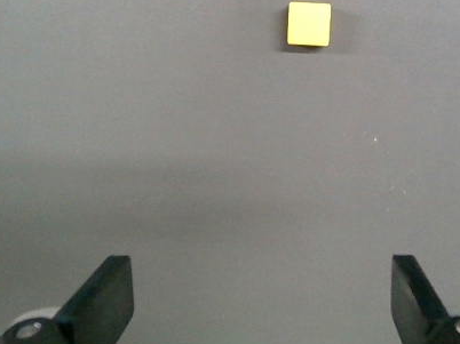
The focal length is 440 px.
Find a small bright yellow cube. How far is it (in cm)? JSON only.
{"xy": [308, 28], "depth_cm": 53.3}
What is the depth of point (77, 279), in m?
0.658
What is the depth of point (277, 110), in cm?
60.2
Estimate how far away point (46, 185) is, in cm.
63.4
